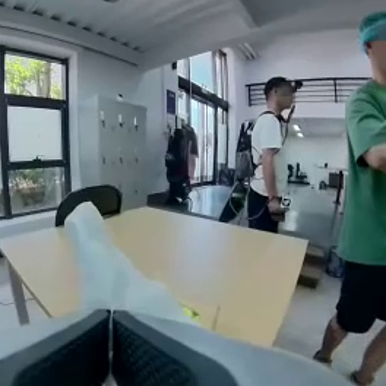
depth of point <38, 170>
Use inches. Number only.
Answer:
91.5
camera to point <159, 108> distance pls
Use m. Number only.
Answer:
3.989
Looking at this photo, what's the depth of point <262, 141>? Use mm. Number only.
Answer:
1571
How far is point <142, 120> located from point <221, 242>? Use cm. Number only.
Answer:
246.6
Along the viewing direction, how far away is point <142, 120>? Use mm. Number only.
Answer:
2959
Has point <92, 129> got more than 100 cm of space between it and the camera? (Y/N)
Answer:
Y
